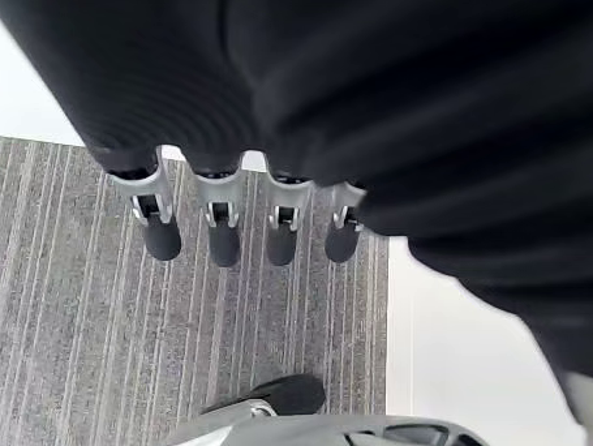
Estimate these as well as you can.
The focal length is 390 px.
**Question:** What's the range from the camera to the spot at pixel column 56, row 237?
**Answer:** Depth: 21.5 in.

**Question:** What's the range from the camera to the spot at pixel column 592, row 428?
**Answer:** Depth: 2.8 in.

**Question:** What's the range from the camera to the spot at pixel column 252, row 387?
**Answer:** Depth: 21.0 in.

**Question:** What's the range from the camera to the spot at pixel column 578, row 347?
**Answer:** Depth: 2.6 in.

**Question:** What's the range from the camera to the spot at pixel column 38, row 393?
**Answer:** Depth: 19.3 in.

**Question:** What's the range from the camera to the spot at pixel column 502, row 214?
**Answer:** Depth: 2.4 in.

